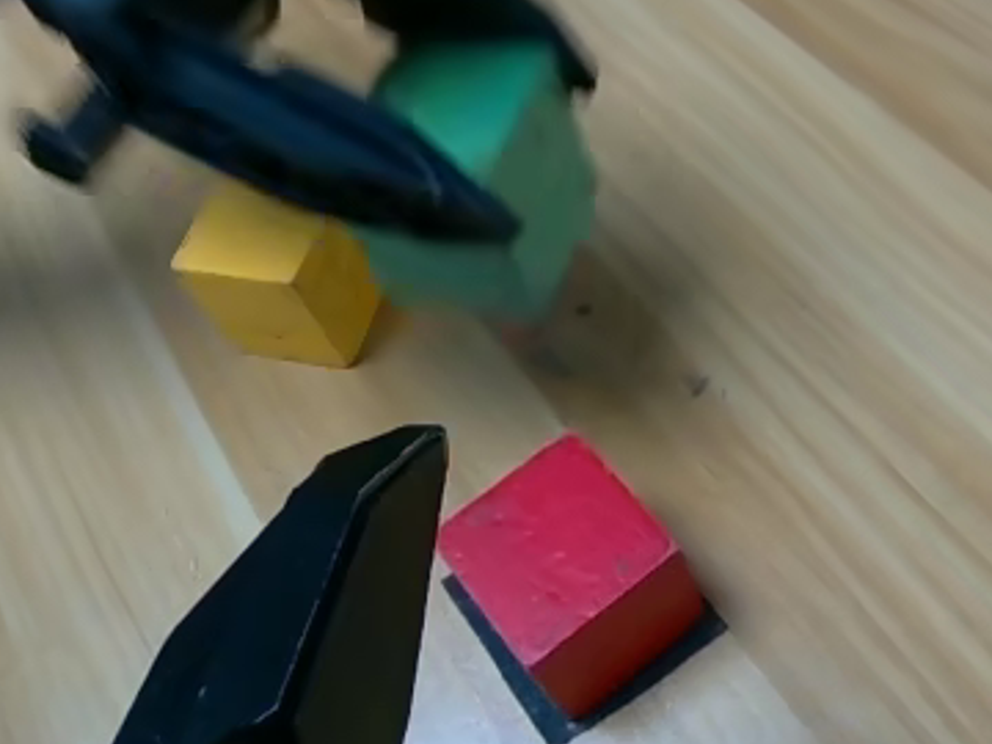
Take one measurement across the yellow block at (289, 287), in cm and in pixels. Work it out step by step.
True size ≈ 5.5 cm
Endpoints: (180, 244), (375, 321)
Apparent size = √((375 − 180)² + (321 − 244)²) = 210 px
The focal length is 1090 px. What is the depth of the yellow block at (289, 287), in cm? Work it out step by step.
Distance from the camera = focal length × true size / apparent size = 1090 × 5.5 / 210 = 28.5 cm
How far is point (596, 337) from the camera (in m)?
0.306
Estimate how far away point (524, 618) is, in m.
0.226
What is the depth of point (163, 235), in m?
0.352
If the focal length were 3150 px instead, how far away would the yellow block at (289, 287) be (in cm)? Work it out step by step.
Distance from the camera = focal length × true size / apparent size = 3150 × 5.5 / 210 = 82.5 cm
